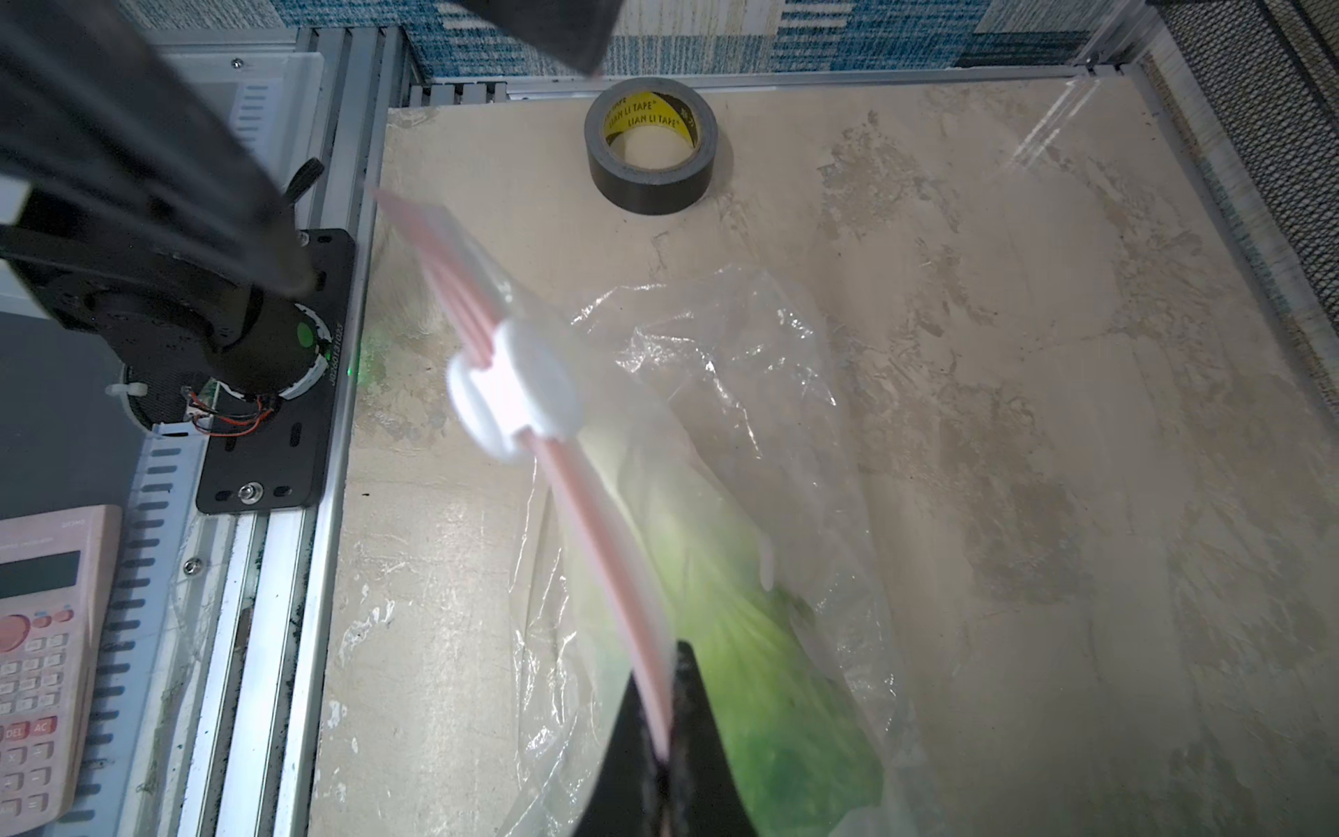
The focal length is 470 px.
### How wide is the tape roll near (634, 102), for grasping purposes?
0.102 metres

